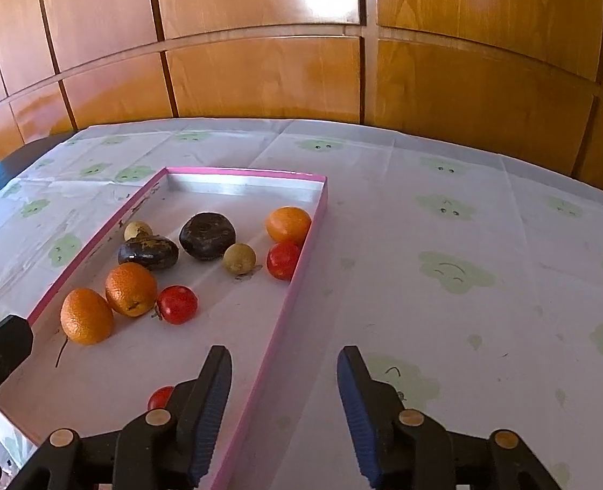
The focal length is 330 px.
1. Pick the nearer of the spot at (x=229, y=53) and the spot at (x=269, y=449).
The spot at (x=269, y=449).
2. Which one is closer up, the spot at (x=302, y=67) or the spot at (x=379, y=245)?
The spot at (x=379, y=245).
3. Looking at this photo, what's the depth of the spot at (x=149, y=452)?
0.058 m.
4. The spot at (x=15, y=165) is how far from the camera?
0.590 m.
5. Tell me the distance from the camera to the spot at (x=398, y=306).
0.239 m.
6. What's the straight distance from the spot at (x=379, y=245) over to the spot at (x=15, y=165)?
0.874 m.
7. Give an estimate of the distance between the spot at (x=229, y=53) and the spot at (x=302, y=67).
0.135 m.
